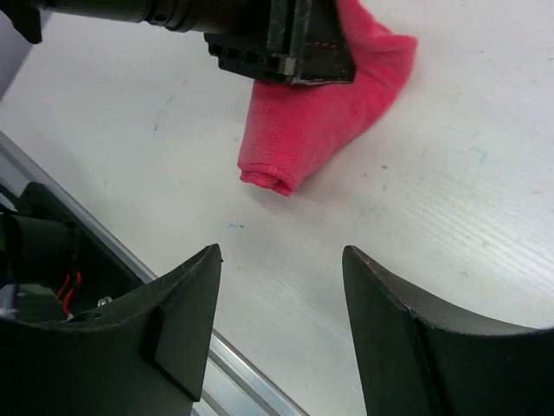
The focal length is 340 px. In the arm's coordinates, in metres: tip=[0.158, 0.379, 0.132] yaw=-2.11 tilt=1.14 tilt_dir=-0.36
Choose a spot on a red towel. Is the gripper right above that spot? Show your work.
Red towel: at (299, 125)
Spot straight below the gripper: (338, 272)
Gap right in the picture ≈ -0.008 m
Gap up in the picture ≈ 0.089 m
Picture right, in the arm's axes = (cos(yaw), sin(yaw)) = (cos(-2.11), sin(-2.11)) = (-0.513, -0.858)
Picture up, in the arm's axes = (-sin(yaw), cos(yaw)) = (0.858, -0.513)
Move = gap right × picture right + gap up × picture up = -0.008 × (-0.513, -0.858) + 0.089 × (0.858, -0.513) = (0.080, -0.039) m
Goal = tip + move = (0.158, 0.379) + (0.080, -0.039) = (0.238, 0.340) m
Length of the move = √(0.080² + (-0.039)²) = 0.089 m
Lined up (within 0.02 m)? 0.089 ≥ 0.02, so no
